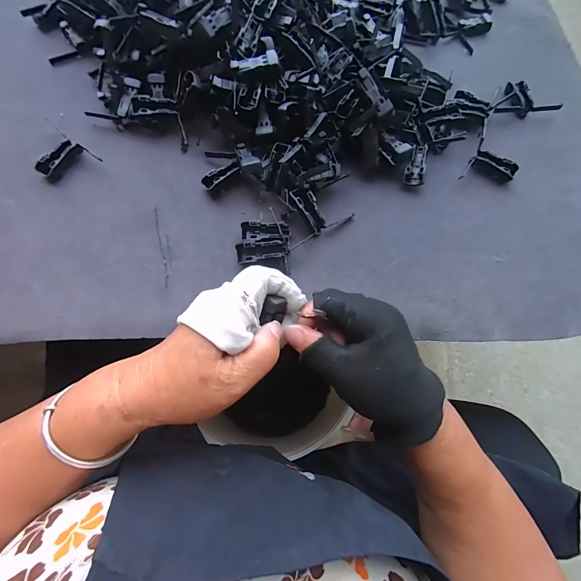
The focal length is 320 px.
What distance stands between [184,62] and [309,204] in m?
0.210

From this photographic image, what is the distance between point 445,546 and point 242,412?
42.8 centimetres

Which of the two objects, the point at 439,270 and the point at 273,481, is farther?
the point at 439,270

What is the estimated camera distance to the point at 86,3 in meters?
0.374

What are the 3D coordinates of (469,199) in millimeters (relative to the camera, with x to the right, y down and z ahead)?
(199, -102, 351)

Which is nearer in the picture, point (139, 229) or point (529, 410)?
point (139, 229)

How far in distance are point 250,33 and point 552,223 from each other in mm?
378

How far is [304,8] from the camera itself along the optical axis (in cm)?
31.9

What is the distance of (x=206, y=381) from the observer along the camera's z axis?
184 millimetres

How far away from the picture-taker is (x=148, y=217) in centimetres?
32.3

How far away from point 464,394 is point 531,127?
2.059ft

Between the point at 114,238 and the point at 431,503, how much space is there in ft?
1.197

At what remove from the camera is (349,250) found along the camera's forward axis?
32.2 cm

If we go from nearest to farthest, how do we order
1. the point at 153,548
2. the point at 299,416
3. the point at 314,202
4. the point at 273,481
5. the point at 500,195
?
1. the point at 153,548
2. the point at 273,481
3. the point at 314,202
4. the point at 500,195
5. the point at 299,416

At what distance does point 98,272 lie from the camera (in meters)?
0.303

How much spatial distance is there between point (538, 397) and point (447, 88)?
0.794 metres

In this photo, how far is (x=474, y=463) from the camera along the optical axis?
0.744ft

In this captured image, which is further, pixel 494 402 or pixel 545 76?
pixel 494 402

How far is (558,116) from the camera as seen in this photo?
0.383 meters

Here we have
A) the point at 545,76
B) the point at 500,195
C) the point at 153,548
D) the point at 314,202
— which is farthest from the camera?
the point at 545,76

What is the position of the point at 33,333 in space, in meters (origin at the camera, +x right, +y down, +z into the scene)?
(-0.229, 0.038, 0.280)

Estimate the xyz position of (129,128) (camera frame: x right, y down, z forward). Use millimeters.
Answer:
(-184, -184, 359)

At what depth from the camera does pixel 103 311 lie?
0.291 m
